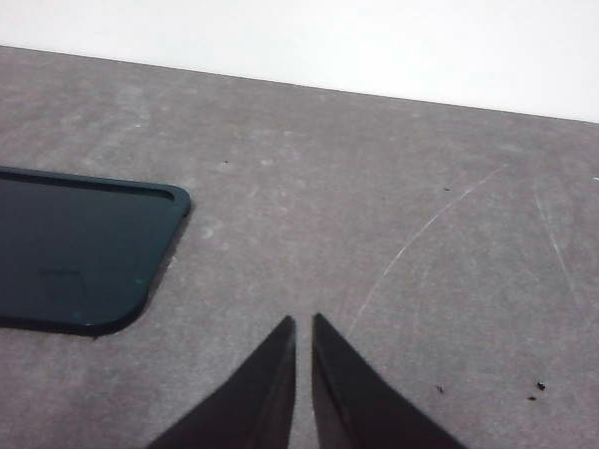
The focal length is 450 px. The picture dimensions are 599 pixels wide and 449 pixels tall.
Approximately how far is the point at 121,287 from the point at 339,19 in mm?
517

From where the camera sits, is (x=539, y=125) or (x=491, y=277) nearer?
(x=491, y=277)

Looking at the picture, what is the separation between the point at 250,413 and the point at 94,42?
0.735 meters

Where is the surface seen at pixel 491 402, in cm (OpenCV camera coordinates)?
(10.7, 9.9, 25.1)

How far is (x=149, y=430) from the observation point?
0.706 feet

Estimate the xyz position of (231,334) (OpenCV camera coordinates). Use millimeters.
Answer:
(-41, 66, 269)

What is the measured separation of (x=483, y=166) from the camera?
521mm

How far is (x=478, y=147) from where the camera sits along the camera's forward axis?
568mm

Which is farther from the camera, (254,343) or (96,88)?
(96,88)

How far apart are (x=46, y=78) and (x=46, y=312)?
17.50 inches

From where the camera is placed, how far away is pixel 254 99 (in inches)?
24.22

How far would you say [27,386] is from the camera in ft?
0.744

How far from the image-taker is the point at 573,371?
27.7 centimetres

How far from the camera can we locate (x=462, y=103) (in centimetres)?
69.6

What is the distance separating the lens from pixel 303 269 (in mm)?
327

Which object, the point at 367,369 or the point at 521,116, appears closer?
the point at 367,369

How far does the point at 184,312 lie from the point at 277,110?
376 millimetres

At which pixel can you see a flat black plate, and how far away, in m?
(65,247), 0.312 m
